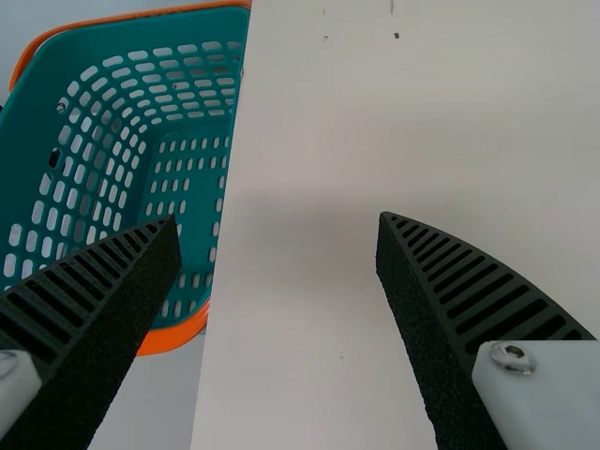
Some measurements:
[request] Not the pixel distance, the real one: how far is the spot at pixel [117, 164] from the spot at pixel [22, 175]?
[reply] 0.140 m.
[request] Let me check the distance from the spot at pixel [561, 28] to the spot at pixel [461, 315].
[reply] 0.303 m.
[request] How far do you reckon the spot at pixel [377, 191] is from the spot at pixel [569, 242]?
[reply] 0.117 m.
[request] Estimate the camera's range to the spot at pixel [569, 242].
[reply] 0.215 m.
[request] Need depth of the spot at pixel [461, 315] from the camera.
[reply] 0.080 m.
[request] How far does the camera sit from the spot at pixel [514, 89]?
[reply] 0.260 m.
